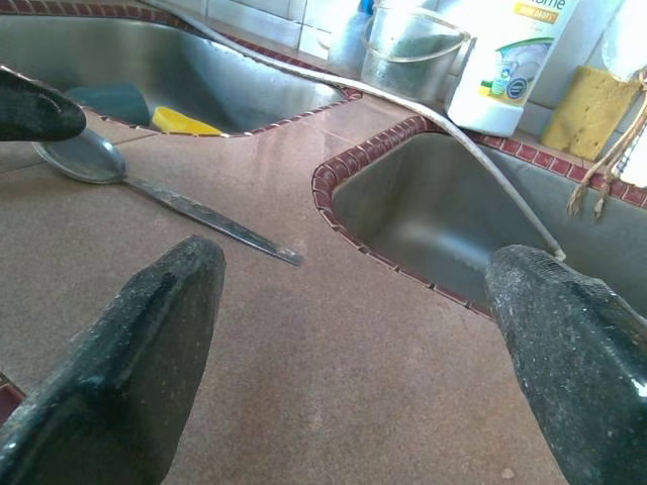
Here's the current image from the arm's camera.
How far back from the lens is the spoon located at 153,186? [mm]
Around 226 mm.
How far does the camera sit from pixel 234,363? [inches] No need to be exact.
Approximately 6 in.
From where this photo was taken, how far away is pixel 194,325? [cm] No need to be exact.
I'd estimate 8 cm.
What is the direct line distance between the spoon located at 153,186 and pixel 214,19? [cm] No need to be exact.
Estimated: 57 cm.
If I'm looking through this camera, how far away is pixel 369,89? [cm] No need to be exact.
49 cm or so.
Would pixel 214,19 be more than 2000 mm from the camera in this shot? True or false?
false
